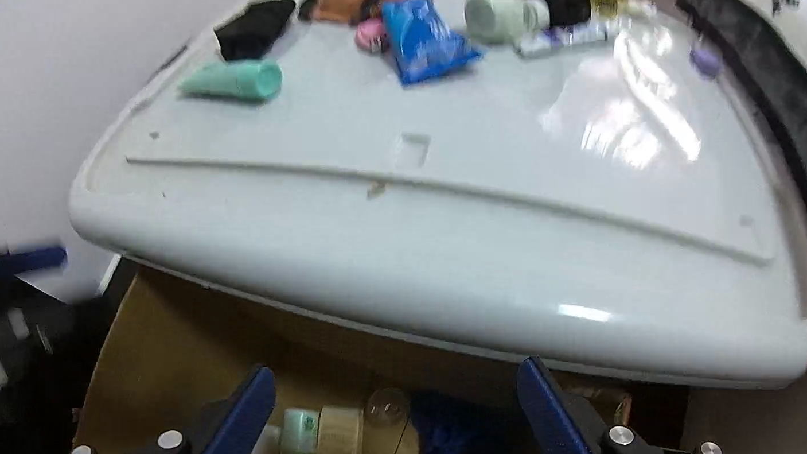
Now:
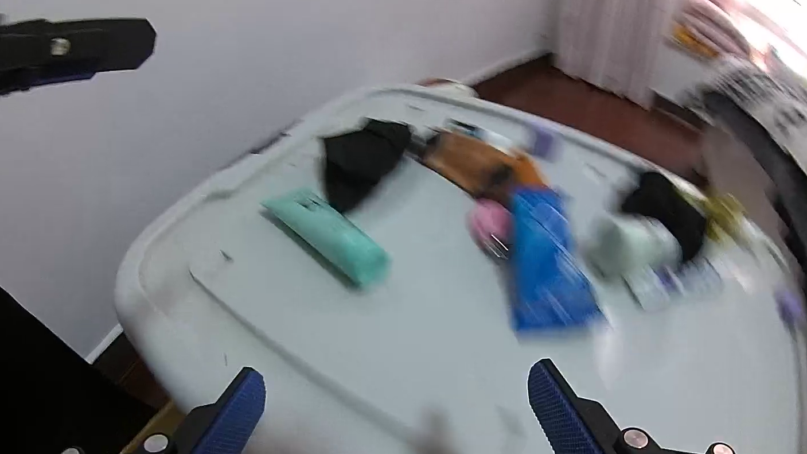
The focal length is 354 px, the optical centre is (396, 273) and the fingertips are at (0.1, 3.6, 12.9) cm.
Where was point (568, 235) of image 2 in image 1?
[435, 13]
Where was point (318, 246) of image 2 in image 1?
[222, 89]
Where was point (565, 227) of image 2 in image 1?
[432, 9]
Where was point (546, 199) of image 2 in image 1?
out of view
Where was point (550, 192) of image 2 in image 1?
out of view
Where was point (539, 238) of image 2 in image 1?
[410, 21]
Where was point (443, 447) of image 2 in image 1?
[355, 171]
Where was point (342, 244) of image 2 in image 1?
[238, 73]
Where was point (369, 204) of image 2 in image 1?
[263, 57]
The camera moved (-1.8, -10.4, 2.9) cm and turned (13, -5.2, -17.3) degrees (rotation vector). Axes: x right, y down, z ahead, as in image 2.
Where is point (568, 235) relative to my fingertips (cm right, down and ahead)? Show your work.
Same point in image 1: (435, 13)
Lens distortion: too large to triangulate
Depth ≈ 22.6 cm
Right of the camera ≈ 12.0 cm
Down from the camera ≈ -2.7 cm
From the fingertips = (right, down, depth) − fingertips = (12.0, -2.7, 22.6) − (0.1, 3.6, 12.9) = (11.9, -6.3, 9.7) cm
Between the fingers? no
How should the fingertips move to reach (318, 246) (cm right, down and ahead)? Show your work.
Same point in image 1: (222, 89)
Lens distortion: too large to triangulate
Depth ≈ 24.4 cm
Right of the camera = (x − centre x) × depth ÷ focal length = (318 − 396) × 24.4 ÷ 354 = -5.4 cm
Down from the camera = (y − centre y) × depth ÷ focal length = (246 − 273) × 24.4 ÷ 354 = -1.9 cm
From the fingertips = (right, down, depth) − fingertips = (-5.4, -1.9, 24.4) − (0.1, 3.6, 12.9) = (-5.5, -5.5, 11.5) cm
Between the fingers? no
